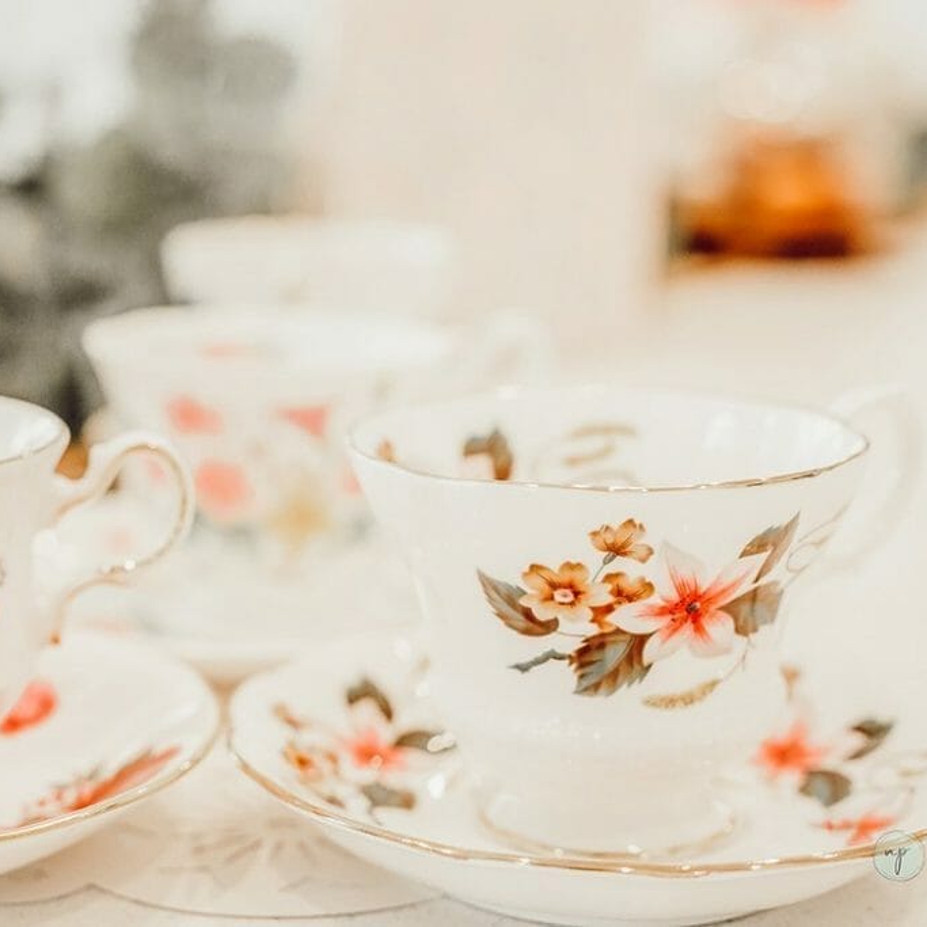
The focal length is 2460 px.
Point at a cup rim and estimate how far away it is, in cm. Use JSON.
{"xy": [608, 487], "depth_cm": 39.3}
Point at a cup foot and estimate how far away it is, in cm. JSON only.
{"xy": [612, 843], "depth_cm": 42.1}
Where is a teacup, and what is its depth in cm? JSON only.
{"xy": [608, 592], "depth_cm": 40.2}
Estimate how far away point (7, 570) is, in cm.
43.0
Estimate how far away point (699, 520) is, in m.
0.397
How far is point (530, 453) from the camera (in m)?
0.470
